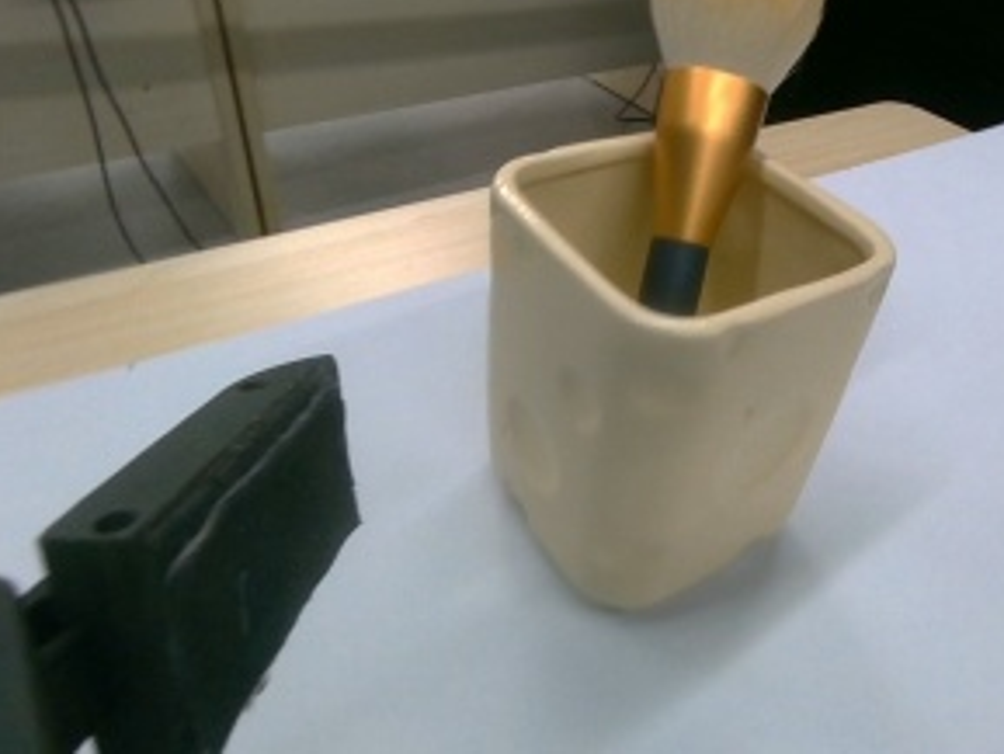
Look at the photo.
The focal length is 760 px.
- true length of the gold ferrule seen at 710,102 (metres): 0.045
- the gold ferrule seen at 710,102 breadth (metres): 0.024
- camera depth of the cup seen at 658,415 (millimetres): 161
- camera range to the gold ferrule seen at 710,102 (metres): 0.197
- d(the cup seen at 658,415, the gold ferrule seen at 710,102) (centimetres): 8.7
